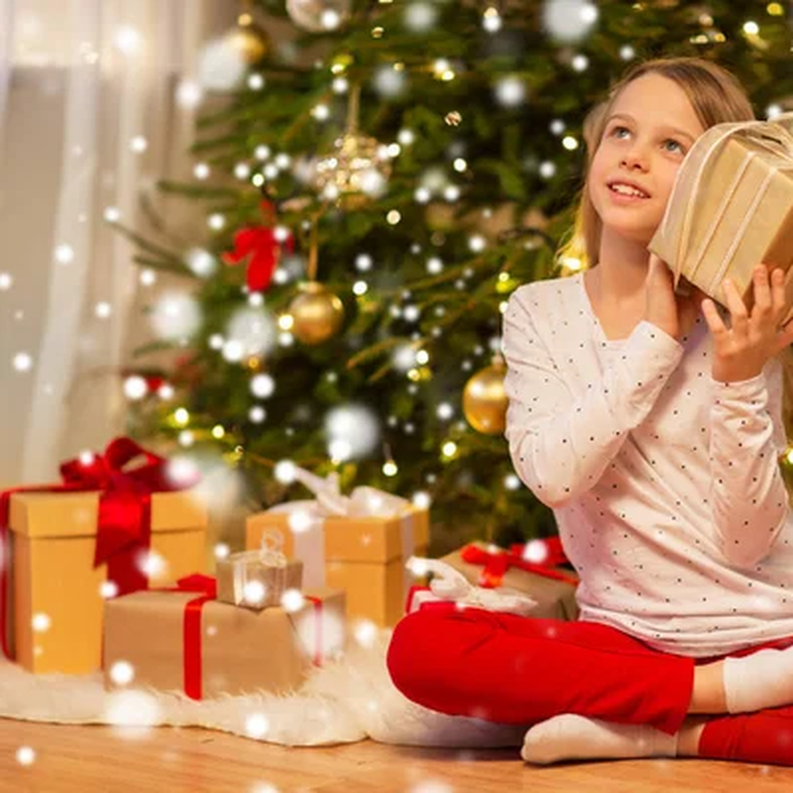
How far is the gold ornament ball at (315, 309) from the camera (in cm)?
451.6
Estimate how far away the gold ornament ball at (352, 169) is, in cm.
455.2
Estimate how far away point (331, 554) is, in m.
4.223
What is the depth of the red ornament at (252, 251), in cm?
457.6
